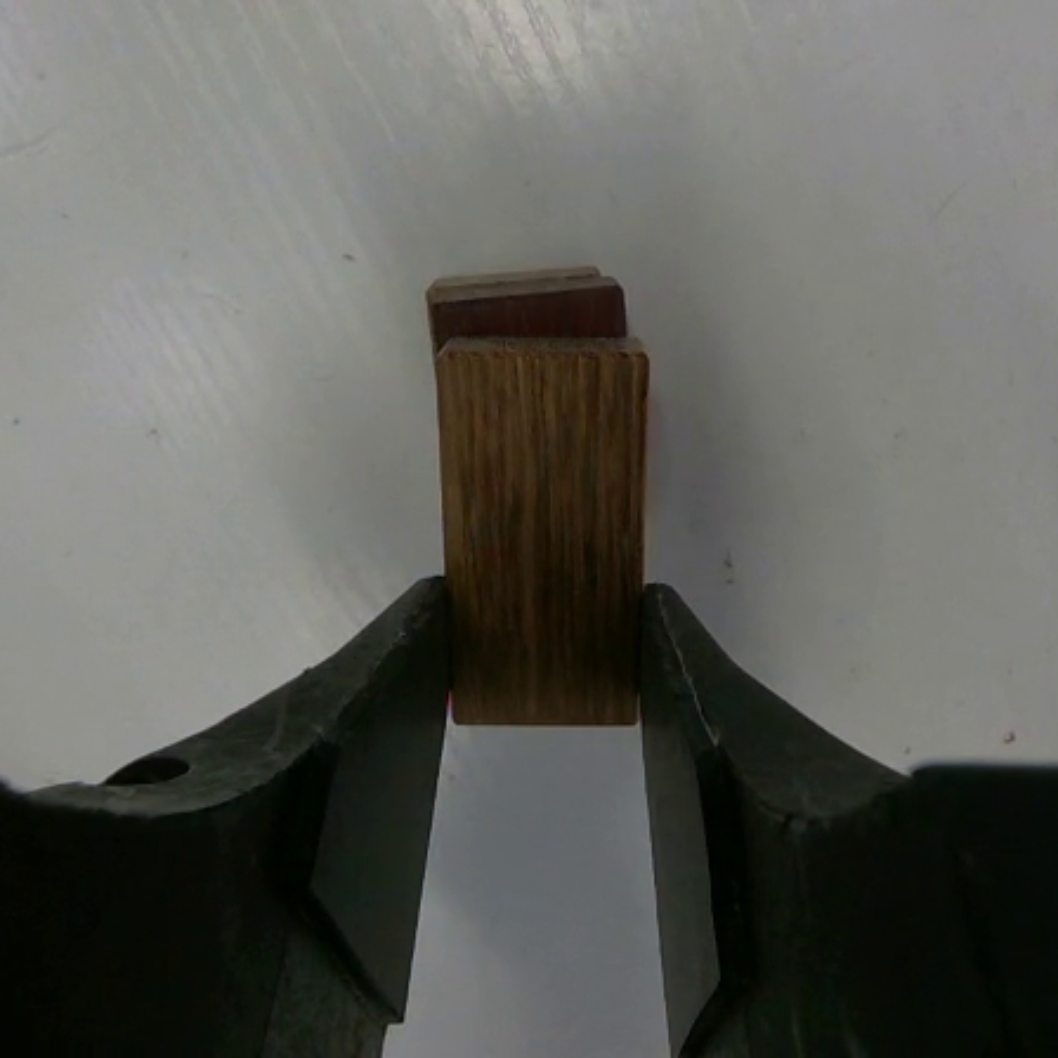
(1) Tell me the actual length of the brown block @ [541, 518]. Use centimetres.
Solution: 5.8
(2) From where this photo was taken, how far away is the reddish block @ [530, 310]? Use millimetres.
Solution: 143
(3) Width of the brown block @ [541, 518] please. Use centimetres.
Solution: 2.9
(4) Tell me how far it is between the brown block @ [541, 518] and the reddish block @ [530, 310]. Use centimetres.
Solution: 3.3
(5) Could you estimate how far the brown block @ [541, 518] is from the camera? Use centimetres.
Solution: 13.3
